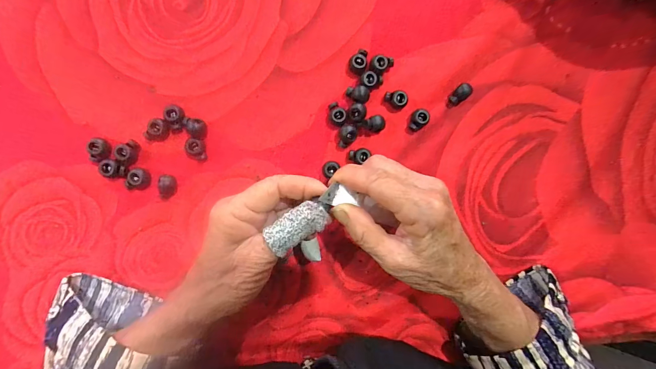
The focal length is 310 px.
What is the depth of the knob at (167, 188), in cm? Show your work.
Edges: (167, 174), (167, 199)
Actual size ≈ 2.0 cm
Size in the image = 199 - 174 = 25 px
Depth = focal length × actual size / size in the image = 310 × 2.0 / 25 = 24.8 cm
